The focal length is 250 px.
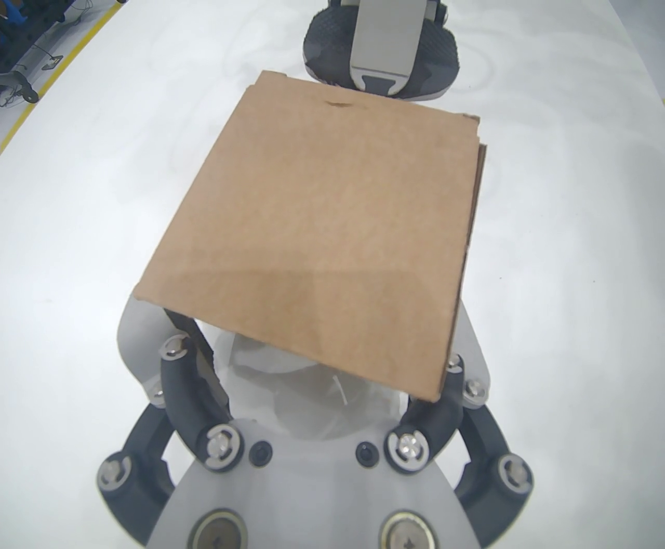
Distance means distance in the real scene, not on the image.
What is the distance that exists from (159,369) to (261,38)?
0.288 m

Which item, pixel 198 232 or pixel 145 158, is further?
pixel 145 158

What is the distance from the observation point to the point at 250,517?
0.048 m

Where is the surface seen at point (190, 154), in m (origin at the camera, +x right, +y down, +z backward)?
(-0.094, -0.092, -0.180)

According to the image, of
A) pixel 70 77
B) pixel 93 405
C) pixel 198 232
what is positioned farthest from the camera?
pixel 70 77

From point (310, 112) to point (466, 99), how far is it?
18.1 cm

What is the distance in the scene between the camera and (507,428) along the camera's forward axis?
12.0cm

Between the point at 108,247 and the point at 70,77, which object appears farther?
the point at 70,77

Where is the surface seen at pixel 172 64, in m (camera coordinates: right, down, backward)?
(-0.132, -0.195, -0.212)

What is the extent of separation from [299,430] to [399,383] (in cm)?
8.6

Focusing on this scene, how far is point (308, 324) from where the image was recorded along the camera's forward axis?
6.5cm

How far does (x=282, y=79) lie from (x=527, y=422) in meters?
0.195

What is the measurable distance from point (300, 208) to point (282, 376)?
0.094 meters

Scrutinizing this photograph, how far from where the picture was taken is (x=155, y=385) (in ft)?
0.245

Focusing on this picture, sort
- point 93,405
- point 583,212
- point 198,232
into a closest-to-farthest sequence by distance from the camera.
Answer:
point 198,232, point 93,405, point 583,212

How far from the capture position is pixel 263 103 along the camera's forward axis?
0.290ft

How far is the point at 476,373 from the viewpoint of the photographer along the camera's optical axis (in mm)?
82

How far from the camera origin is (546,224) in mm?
155

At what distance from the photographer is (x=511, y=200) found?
16.1 centimetres

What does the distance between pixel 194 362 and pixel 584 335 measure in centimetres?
20.1

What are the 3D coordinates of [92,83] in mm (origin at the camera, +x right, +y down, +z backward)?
(-211, -183, -210)

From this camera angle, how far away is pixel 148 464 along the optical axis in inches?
2.60

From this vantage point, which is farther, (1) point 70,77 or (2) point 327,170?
(1) point 70,77
